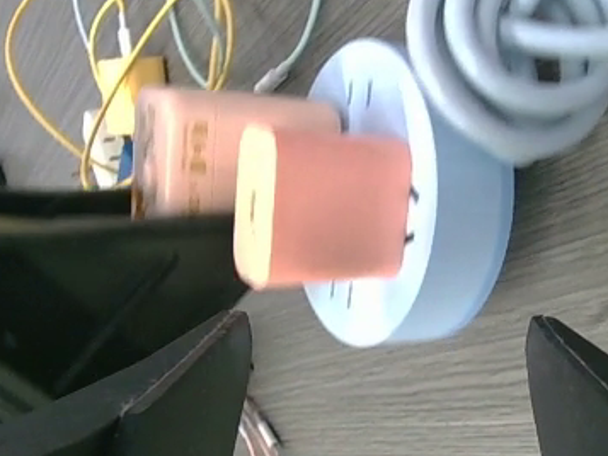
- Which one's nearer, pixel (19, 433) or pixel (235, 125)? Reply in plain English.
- Pixel (19, 433) is in front.
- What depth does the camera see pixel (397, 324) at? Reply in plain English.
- Around 19.2 cm.
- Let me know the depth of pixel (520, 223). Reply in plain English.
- It's 21.3 cm away.
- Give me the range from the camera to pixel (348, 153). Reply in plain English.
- Approximately 17.6 cm.
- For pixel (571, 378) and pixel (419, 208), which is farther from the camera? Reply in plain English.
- Probably pixel (419, 208).
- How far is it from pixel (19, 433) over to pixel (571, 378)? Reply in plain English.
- 8.0 cm or so.
